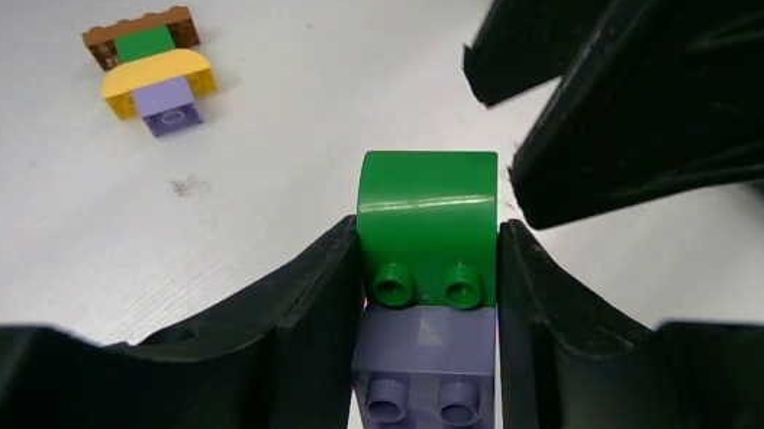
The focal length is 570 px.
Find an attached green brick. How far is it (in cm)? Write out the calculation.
Pixel: (426, 202)
Edge pixels: (425, 304), (428, 152)
Size in pixels = √((428 - 425)² + (304 - 152)²) = 152 px
Actual size ≈ 3.5 cm
Distance from the camera = focal length · actual size / size in pixels = 570 · 3.5 / 152 = 13.1 cm
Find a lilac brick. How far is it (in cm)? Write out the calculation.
Pixel: (422, 367)
Edge pixels: (354, 383), (493, 385)
Size in pixels = √((493 - 354)² + (385 - 383)²) = 139 px
Actual size ≈ 3.0 cm
Distance from the camera = focal length · actual size / size in pixels = 570 · 3.0 / 139 = 12.3 cm
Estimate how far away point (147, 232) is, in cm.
33.2
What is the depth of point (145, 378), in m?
0.045
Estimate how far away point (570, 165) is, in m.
0.082
